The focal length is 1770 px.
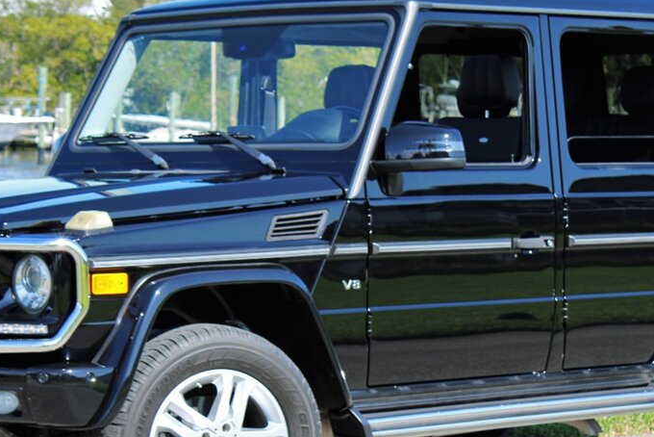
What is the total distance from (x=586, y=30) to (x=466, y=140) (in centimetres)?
72

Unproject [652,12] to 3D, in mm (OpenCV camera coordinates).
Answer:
(1516, -960, 8258)

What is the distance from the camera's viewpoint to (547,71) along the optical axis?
7783 millimetres

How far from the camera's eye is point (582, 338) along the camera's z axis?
7.83m

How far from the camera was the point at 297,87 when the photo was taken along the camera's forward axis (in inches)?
302

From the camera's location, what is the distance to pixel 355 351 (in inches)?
277

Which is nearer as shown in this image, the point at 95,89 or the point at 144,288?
the point at 144,288

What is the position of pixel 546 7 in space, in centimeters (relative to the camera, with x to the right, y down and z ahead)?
(97, -93, 780)

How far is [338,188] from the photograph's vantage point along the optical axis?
22.9 ft

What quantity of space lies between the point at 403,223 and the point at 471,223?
0.37 m

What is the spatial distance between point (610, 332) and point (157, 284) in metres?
2.48

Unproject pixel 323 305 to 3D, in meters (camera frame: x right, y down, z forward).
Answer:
(-0.01, 0.34, 6.89)

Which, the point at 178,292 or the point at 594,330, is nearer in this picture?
the point at 178,292

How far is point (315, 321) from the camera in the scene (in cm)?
683

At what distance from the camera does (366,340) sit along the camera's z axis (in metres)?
7.07

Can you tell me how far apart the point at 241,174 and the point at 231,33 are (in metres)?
0.98

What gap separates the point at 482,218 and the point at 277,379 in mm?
1296

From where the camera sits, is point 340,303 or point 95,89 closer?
point 340,303

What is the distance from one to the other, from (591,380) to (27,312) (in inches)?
110

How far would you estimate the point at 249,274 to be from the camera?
6.59 meters

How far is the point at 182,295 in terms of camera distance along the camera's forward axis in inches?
267
